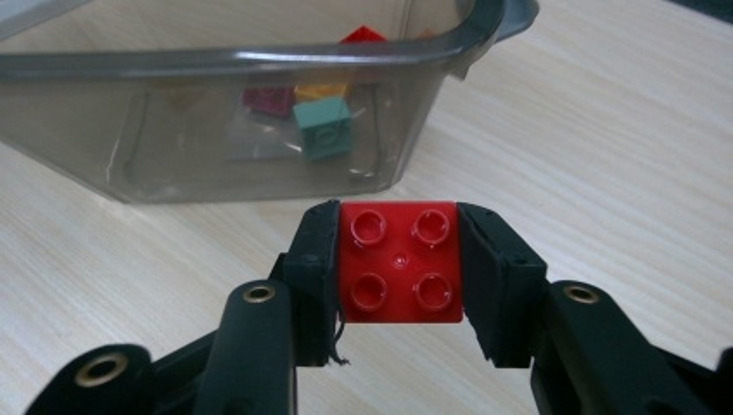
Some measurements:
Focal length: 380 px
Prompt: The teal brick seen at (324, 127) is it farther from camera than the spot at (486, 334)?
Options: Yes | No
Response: Yes

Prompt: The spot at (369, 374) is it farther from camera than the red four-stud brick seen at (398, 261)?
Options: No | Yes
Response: Yes

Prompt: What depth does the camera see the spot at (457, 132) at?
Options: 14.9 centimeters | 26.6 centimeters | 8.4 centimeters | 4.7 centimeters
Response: 26.6 centimeters

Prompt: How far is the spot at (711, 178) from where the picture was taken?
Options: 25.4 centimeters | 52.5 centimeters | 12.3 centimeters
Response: 25.4 centimeters

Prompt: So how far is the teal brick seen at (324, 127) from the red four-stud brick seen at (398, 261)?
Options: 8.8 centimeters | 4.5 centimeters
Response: 8.8 centimeters

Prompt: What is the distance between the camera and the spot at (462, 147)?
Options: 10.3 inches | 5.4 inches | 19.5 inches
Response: 10.3 inches

